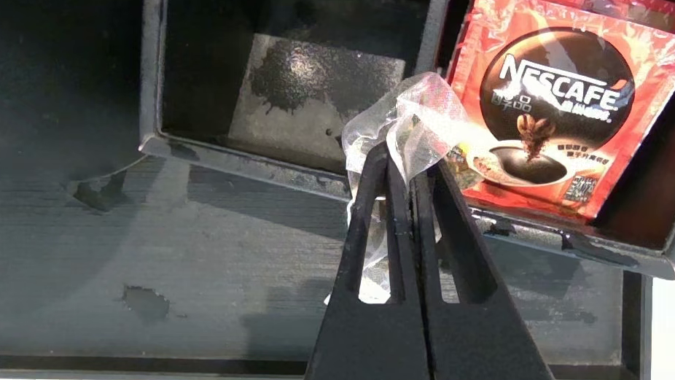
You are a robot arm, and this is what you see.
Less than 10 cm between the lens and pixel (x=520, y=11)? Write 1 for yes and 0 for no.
0
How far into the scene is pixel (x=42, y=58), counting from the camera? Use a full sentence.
The camera is separated from pixel (x=42, y=58) by 13.4 cm.
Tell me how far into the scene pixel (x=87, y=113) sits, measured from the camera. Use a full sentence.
In this image, the depth of pixel (x=87, y=113) is roughly 16.4 cm.
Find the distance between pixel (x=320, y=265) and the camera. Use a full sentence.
Along the camera's viewing axis, pixel (x=320, y=265) is 20.9 cm out.
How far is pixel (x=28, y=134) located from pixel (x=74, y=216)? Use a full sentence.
Going straight from pixel (x=28, y=134) to pixel (x=74, y=216) covers 7.6 cm.
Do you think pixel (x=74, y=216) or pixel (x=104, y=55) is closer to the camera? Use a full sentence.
Between pixel (x=104, y=55) and pixel (x=74, y=216), the nearer to the camera turns out to be pixel (x=104, y=55).
